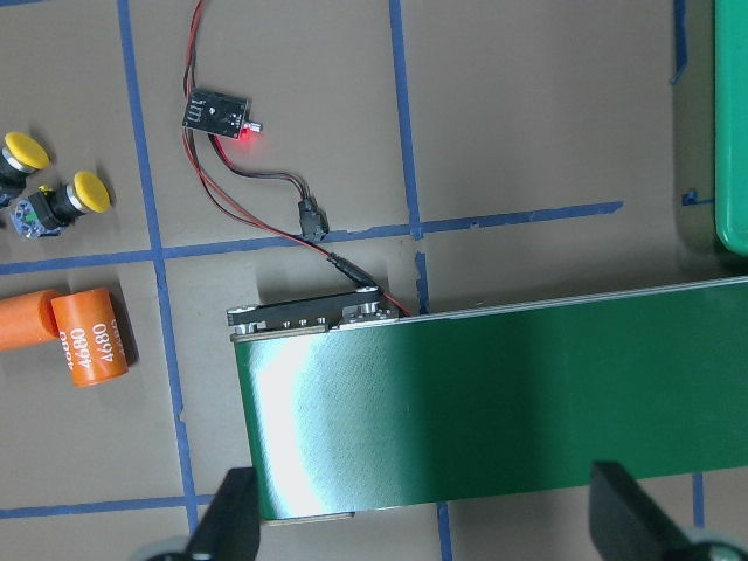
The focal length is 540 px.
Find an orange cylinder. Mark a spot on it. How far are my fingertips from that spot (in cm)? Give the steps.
Where the fingertips would meet: pixel (419, 477), depth ≈ 16.0 cm
Orange cylinder: pixel (84, 314), depth ≈ 47.4 cm
Ahead = object depth - fingertip depth = 47.4 - 16.0 = 31.4 cm
Right of the fingertips ≈ -26.8 cm
Down from the fingertips ≈ -2.9 cm
Straight-line distance = sqrt(ahead^2 + right^2 + down^2) = sqrt(31.4^2 + (-26.8)^2 + (-2.9)^2) = 41.4 cm
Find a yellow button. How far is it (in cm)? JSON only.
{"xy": [25, 149], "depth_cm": 47.5}
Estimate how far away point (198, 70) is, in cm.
48.7
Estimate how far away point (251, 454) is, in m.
0.448
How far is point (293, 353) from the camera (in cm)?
43.7
